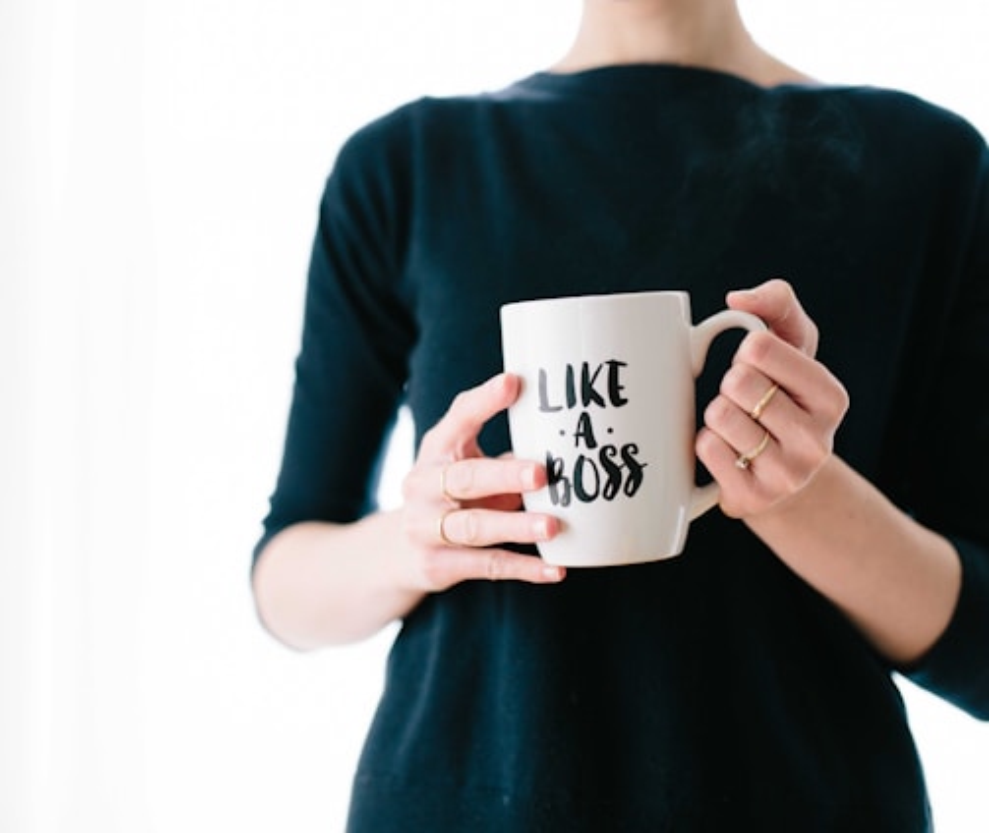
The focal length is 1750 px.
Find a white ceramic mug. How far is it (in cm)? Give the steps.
Pixel: (612, 419)
Endpoints: (604, 295), (620, 562)
Apparent size = √((620 − 604)² + (562 − 295)²) = 267 px
True size ≈ 11.8 cm
Depth = focal length × true size ÷ apparent size = 1750 × 11.8 ÷ 267 = 77.3 cm
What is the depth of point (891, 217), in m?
0.955
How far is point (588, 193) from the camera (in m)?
0.965
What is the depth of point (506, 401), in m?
0.780
